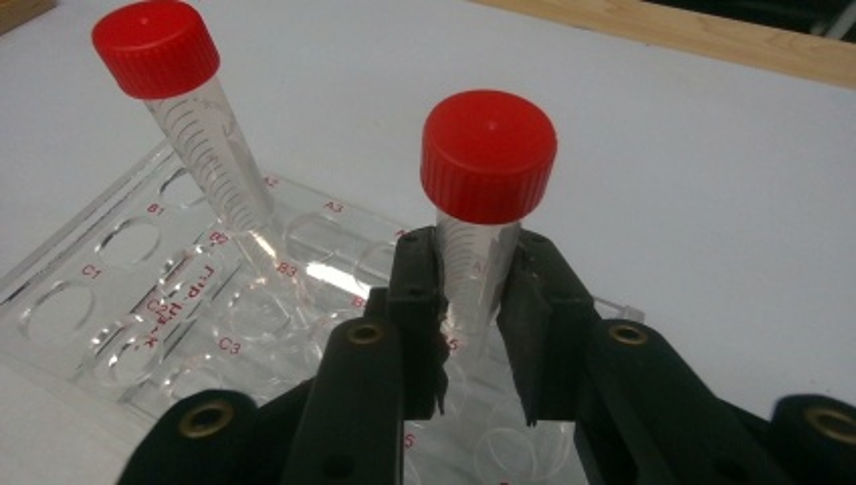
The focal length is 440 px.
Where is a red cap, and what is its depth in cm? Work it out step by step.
Pixel: (152, 43)
Edge pixels: (112, 71), (204, 25)
Span in the image = sqrt((204 - 112)^2 + (71 - 25)^2) = 103 px
True span ≈ 2.0 cm
Distance from the camera = focal length * true span / span in the image = 440 * 2.0 / 103 = 8.5 cm
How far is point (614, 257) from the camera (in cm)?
20.1
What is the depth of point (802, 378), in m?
0.169
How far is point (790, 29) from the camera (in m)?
1.357
